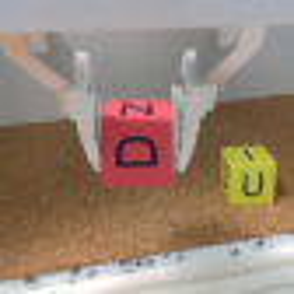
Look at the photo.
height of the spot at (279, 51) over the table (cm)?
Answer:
6.1
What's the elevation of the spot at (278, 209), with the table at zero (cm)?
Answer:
0.0
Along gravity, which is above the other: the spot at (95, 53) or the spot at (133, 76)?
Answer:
spot at (95, 53)
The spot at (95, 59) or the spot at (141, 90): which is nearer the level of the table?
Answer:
spot at (141, 90)
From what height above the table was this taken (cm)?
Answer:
15.9
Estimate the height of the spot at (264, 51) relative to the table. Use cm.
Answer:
6.4
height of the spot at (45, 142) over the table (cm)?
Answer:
0.0
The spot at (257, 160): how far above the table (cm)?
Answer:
3.5
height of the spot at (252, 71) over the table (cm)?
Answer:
3.6
